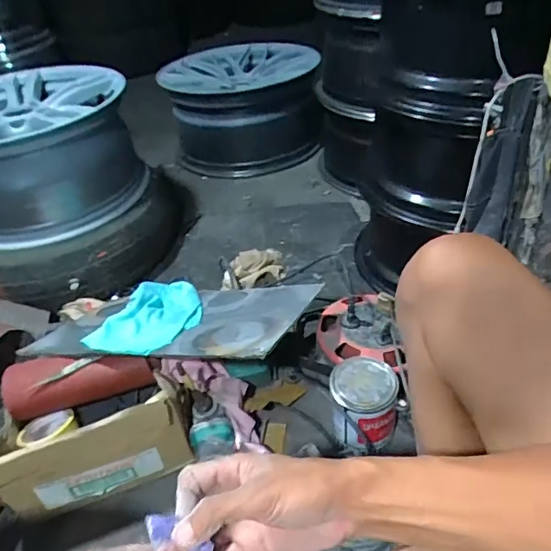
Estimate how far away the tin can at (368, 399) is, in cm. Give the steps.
Endpoints: (359, 356), (359, 452)
Actual size ≈ 15.4 cm
Size in pixels = 452 - 356 = 96 px
Focal length ≈ 490 px
Distance from the camera = focal length × actual size / size in pixels = 490 × 15.4 / 96 = 78.6 cm
